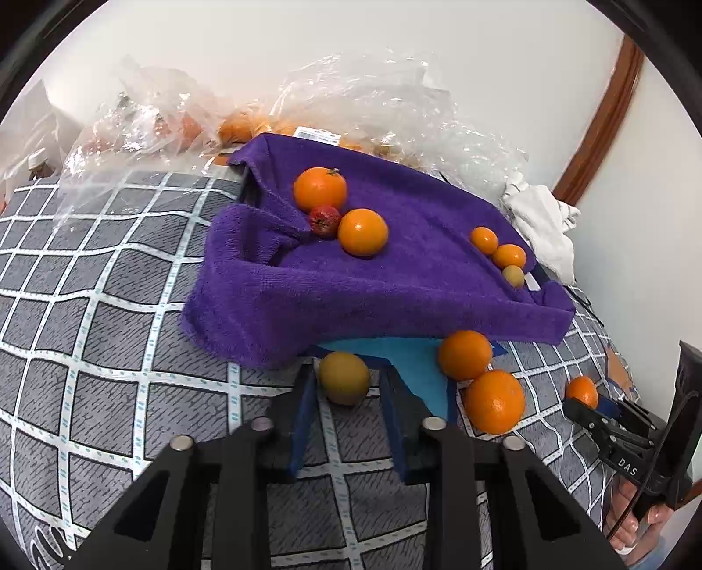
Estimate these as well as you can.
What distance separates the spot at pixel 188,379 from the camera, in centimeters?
10 cm from the camera.
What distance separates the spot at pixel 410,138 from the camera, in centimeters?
35 cm from the camera.
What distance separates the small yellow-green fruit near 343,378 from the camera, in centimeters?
11 cm from the camera.
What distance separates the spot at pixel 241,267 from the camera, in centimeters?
11 cm from the camera.
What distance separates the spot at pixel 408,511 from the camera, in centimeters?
9 cm from the camera.
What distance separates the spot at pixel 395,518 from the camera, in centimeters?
9 cm from the camera.
